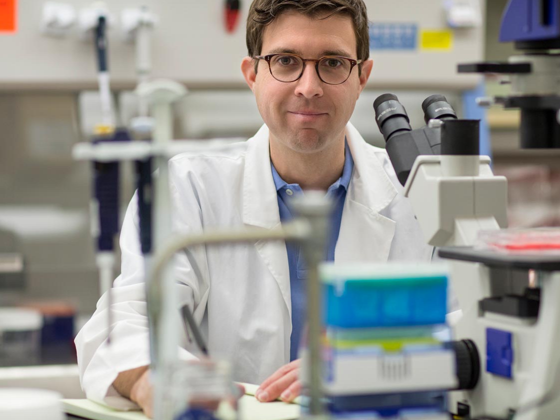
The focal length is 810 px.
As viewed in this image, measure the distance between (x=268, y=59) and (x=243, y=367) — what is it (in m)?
0.67

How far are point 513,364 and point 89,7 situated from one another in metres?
1.55

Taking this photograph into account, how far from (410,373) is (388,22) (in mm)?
1603

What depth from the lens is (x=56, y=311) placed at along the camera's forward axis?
2.29 meters

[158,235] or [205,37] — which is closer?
[158,235]

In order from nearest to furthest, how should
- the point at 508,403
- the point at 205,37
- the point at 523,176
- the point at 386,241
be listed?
the point at 508,403 < the point at 386,241 < the point at 205,37 < the point at 523,176

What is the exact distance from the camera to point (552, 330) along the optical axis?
3.31ft

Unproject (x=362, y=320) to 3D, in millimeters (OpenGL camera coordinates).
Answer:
(91, -123, -900)

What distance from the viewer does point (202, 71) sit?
7.31 feet

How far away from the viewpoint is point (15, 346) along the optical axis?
2.23 meters

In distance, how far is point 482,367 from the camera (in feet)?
3.72

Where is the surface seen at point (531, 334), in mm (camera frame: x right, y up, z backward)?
(323, -160, -1043)

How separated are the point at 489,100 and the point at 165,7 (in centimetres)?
128

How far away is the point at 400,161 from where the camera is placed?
1.38 meters

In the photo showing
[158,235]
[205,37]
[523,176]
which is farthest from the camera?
[523,176]

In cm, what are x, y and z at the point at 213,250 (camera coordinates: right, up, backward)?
(-14, -9, -178)

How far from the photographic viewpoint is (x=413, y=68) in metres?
2.36

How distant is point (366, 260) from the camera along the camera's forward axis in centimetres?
185

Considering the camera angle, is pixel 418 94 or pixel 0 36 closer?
pixel 0 36

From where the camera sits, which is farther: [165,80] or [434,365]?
[165,80]

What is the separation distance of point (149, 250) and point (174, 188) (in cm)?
90

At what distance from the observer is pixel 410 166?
53.9 inches

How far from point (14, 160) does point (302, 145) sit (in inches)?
40.6
